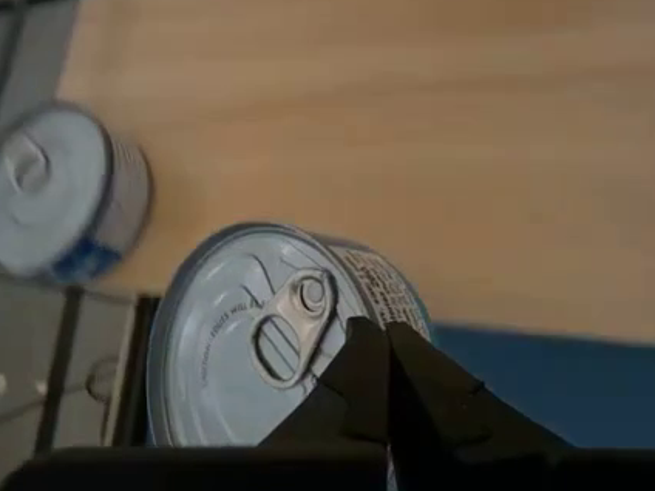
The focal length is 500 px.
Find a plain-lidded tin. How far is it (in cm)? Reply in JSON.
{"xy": [61, 209], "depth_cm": 21.9}
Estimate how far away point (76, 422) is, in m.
1.412
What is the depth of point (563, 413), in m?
0.294
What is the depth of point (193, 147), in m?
0.244
